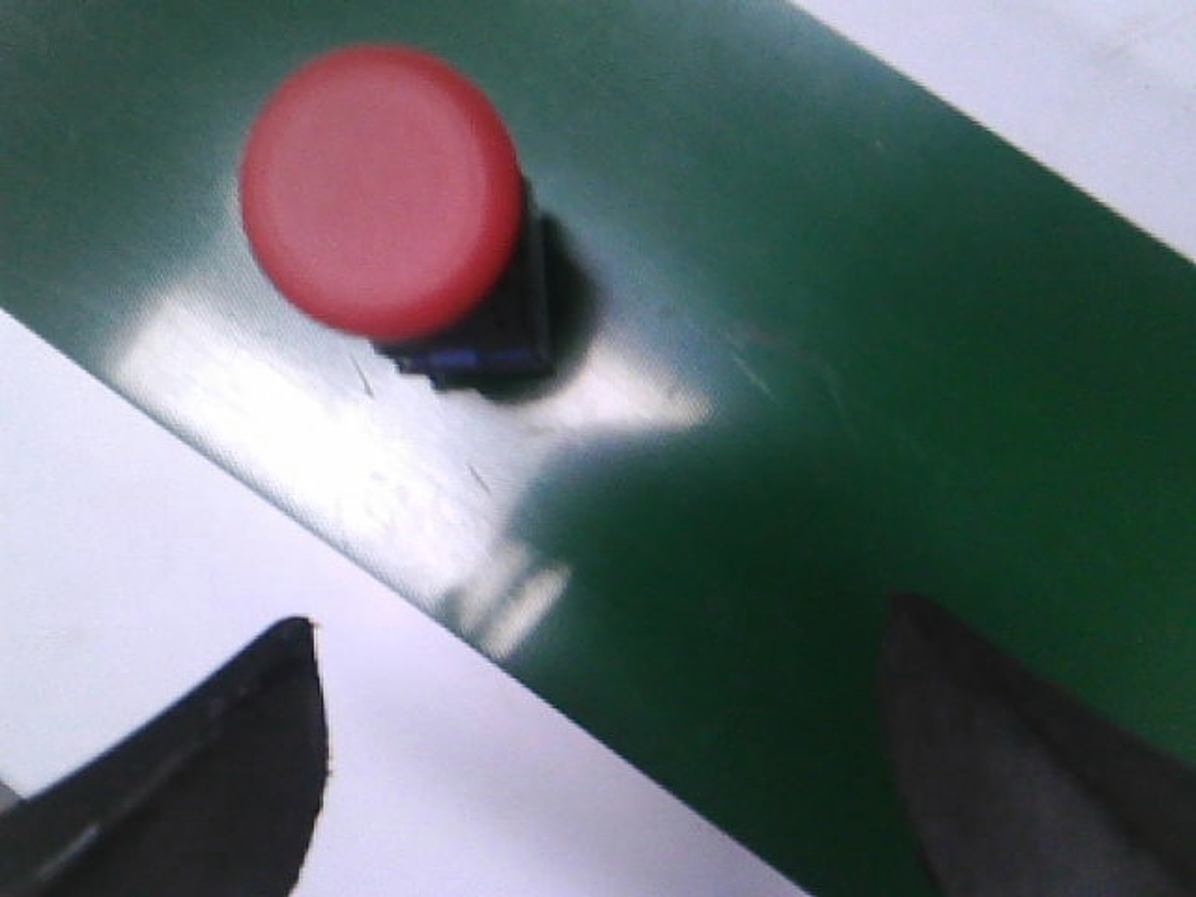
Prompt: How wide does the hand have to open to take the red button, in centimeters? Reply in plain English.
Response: Looks like 3.4 cm.

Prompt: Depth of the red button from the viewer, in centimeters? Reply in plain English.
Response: Estimated at 10.7 cm.

